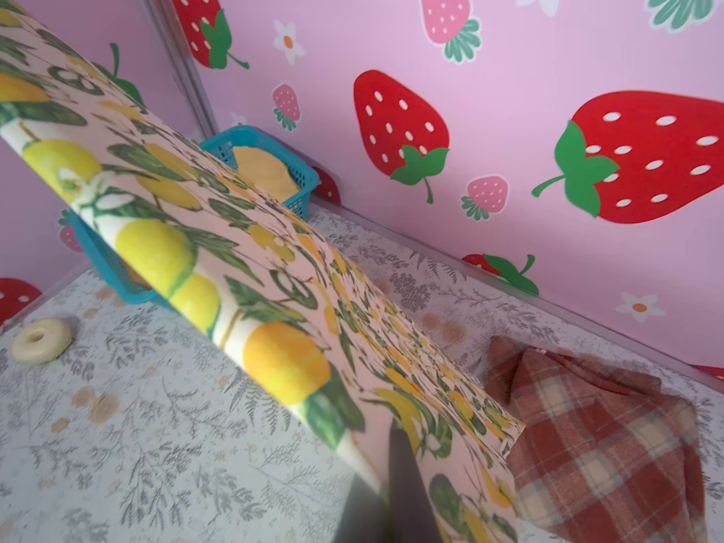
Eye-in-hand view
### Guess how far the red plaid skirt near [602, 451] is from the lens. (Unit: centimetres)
41.7 cm.

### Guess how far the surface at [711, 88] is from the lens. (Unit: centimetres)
30.0 cm.

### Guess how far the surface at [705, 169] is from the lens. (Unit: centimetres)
34.3 cm.

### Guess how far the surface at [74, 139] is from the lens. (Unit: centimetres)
9.6 cm.

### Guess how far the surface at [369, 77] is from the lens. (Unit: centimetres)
51.0 cm.

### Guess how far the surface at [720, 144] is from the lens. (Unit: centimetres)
32.2 cm.

